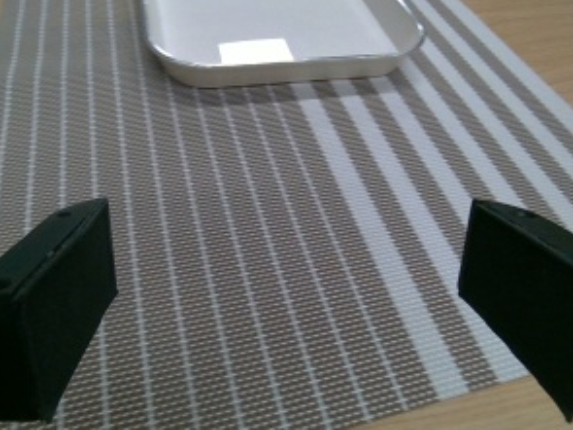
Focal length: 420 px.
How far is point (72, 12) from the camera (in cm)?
25.0
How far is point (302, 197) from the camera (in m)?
0.18
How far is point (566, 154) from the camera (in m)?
0.21
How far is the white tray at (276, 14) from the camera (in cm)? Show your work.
Physical size ≈ 15.9 cm
Opposite edges: (146, 25), (422, 25)
Size in the image = 422 - 146 = 276 px
Depth = focal length * physical size / size in the image = 420 * 15.9 / 276 = 24.2 cm
